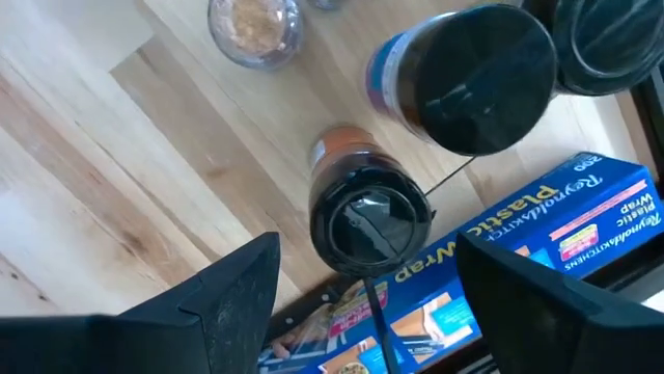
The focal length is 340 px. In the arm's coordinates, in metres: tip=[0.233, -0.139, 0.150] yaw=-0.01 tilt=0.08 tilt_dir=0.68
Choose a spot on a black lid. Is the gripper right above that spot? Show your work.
Black lid: at (369, 224)
Going straight down, the gripper lands at: (366, 231)
Gap right in the image ≈ 0.001 m
Gap up in the image ≈ 0.002 m
Image right, in the arm's axes = (cos(yaw), sin(yaw)) = (cos(-0.01), sin(-0.01)) = (1.000, -0.010)
Image up, in the arm's axes = (-sin(yaw), cos(yaw)) = (0.010, 1.000)
Move = gap right × image right + gap up × image up = 0.001 × (1.000, -0.010) + 0.002 × (0.010, 1.000) = (0.001, 0.002) m
Target = tip + move = (0.233, -0.139) + (0.001, 0.002) = (0.234, -0.137) m
Length of the move = √(0.001² + 0.002²) = 0.002 m
Lined up (within 0.02 m)? 0.002 < 0.02, so yes
